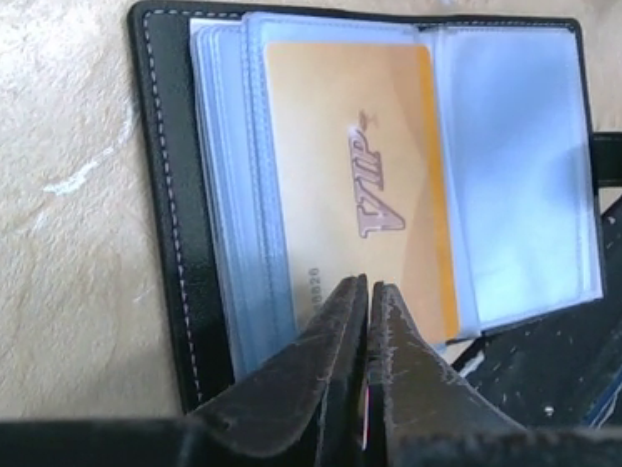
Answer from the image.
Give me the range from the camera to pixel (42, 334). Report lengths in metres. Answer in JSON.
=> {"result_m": 0.142}
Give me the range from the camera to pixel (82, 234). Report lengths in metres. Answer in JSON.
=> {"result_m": 0.146}
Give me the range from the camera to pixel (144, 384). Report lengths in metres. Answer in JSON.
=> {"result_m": 0.154}
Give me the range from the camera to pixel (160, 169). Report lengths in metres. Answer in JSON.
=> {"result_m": 0.150}
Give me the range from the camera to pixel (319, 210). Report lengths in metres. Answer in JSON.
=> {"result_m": 0.163}
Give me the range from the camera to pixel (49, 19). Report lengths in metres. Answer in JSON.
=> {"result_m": 0.140}
